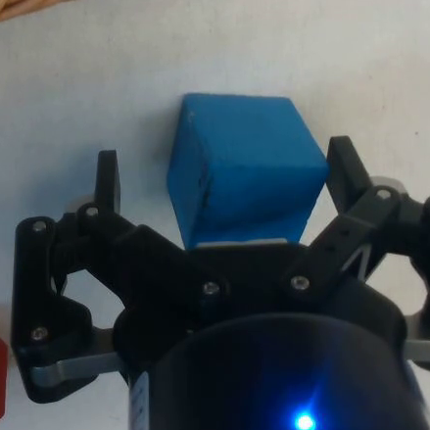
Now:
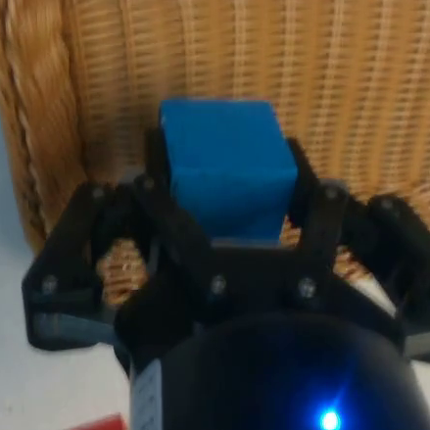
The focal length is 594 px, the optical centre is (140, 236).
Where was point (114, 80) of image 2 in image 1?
out of view
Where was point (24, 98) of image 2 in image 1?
out of view
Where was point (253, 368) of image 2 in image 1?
on the gripper
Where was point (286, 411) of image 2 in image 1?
on the gripper
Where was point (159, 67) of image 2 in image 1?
out of view
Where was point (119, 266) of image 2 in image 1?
out of view
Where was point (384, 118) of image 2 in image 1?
out of view
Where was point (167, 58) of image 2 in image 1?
out of view
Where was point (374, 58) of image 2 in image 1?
out of view
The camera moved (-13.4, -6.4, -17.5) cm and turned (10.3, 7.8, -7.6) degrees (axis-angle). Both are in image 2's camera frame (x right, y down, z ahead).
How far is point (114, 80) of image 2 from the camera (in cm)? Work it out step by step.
Match in image 1: out of view, so can't triangulate
Depth by eye: about 30.0 cm
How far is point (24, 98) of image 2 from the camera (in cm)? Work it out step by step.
Match in image 1: out of view, so can't triangulate
Depth by eye: about 24.6 cm
